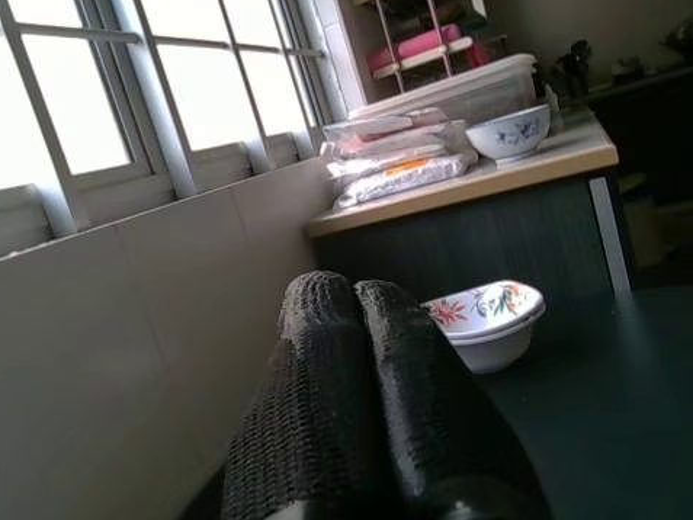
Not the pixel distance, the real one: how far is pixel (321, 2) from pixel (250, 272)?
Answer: around 79 centimeters
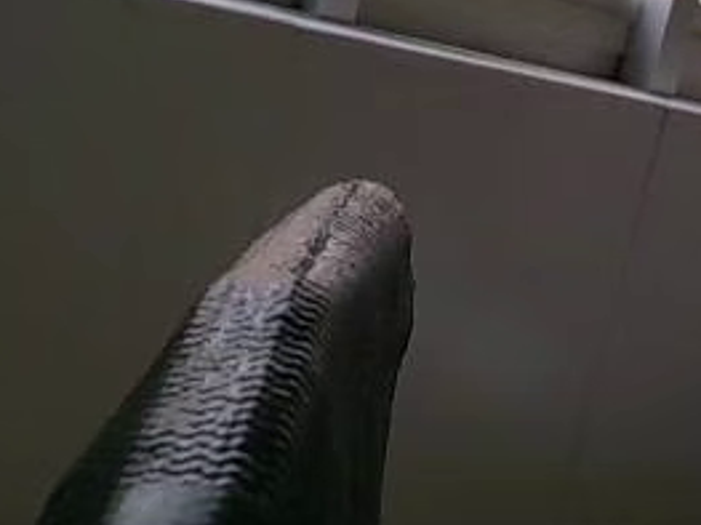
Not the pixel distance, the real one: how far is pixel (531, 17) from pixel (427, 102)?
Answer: around 13 centimeters
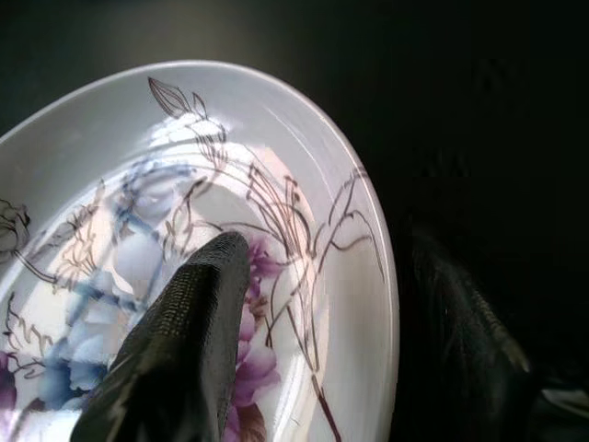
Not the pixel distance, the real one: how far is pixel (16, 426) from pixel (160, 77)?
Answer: around 14 centimeters
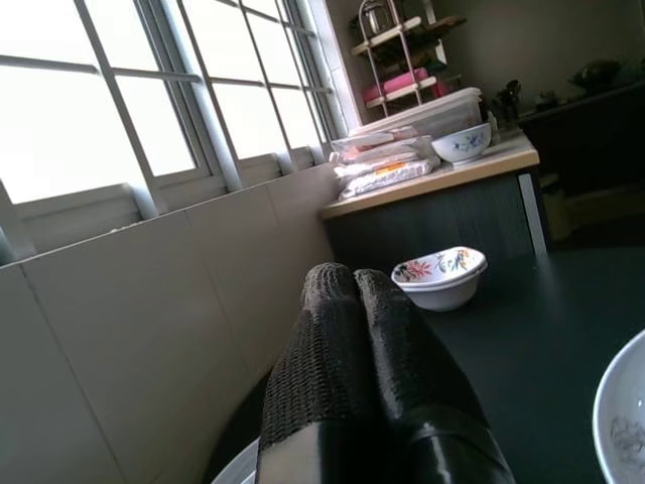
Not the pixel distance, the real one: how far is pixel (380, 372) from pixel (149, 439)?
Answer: around 41 centimeters
